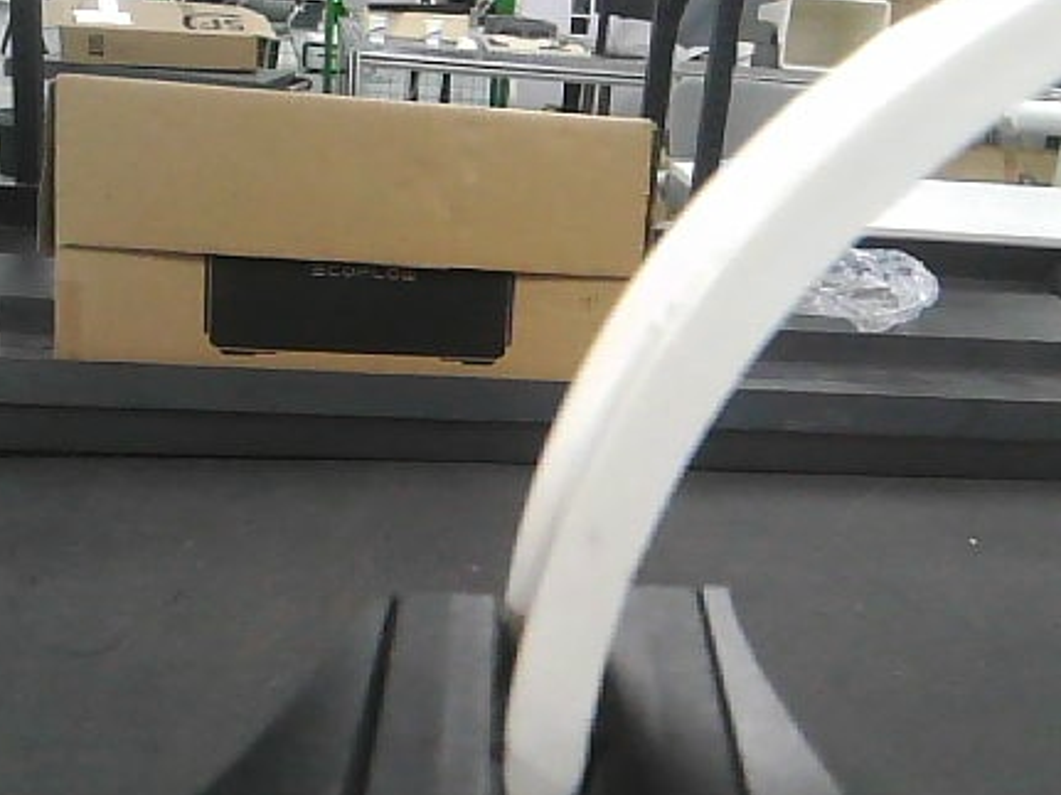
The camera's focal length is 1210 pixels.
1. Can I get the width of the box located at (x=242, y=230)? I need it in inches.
~8.4 inches
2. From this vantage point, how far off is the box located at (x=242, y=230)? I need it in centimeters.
~92.2 centimeters
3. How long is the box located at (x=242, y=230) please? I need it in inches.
~17.5 inches
